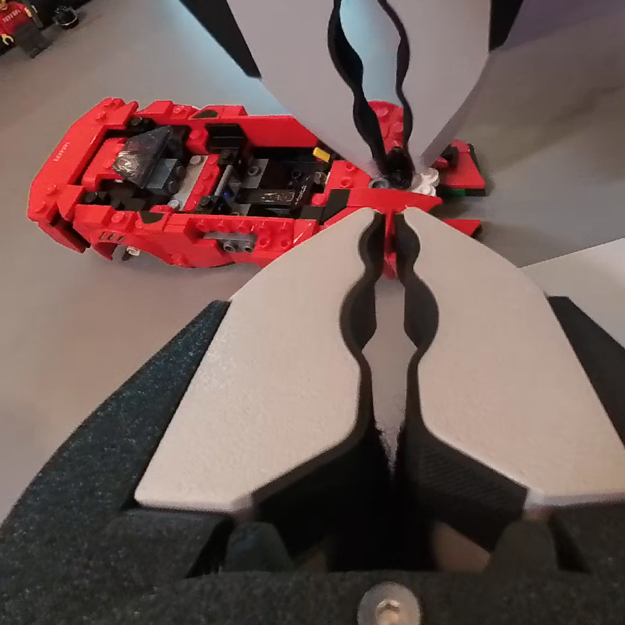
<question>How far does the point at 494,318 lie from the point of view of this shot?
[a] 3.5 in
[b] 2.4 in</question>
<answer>a</answer>
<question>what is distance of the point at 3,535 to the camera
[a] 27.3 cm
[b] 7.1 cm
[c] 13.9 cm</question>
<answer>b</answer>
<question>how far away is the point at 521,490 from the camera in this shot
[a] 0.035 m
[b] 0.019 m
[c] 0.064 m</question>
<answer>c</answer>
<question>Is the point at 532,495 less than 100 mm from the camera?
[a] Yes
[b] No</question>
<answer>a</answer>
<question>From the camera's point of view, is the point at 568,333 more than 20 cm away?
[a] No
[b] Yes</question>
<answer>a</answer>
